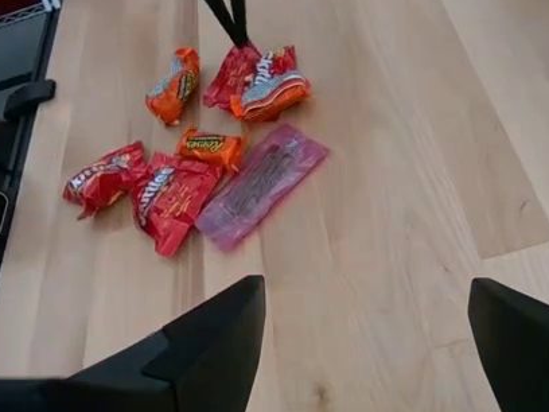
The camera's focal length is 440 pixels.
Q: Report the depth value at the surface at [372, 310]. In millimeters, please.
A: About 266mm from the camera.
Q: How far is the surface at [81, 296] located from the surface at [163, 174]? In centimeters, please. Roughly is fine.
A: It comes to 11cm.
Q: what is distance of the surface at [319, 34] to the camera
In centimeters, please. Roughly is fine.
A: It's roughly 41cm from the lens.
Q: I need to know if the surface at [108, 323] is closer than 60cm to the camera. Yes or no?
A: yes
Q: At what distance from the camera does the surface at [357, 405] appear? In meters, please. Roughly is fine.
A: 0.24m or so.
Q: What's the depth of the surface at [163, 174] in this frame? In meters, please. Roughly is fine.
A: The surface at [163, 174] sits about 0.37m away.
